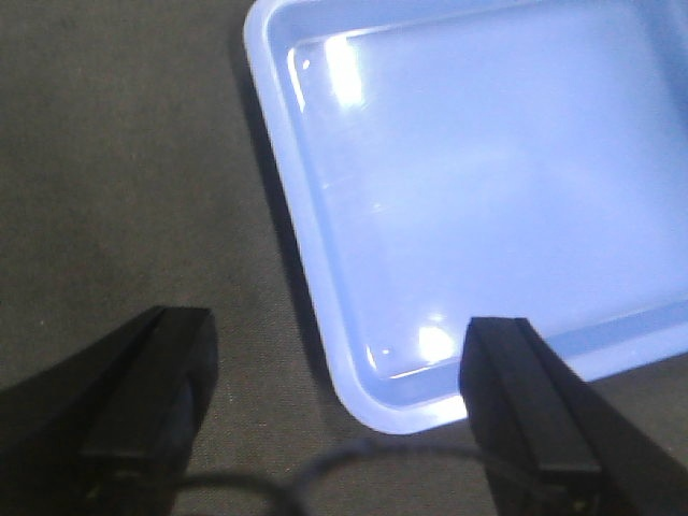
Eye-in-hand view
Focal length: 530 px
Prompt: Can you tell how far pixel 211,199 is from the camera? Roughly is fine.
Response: Roughly 32 centimeters

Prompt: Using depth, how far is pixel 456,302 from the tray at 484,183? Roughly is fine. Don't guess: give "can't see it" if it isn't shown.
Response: Roughly 8 centimeters

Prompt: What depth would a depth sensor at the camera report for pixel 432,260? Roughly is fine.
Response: Roughly 33 centimeters

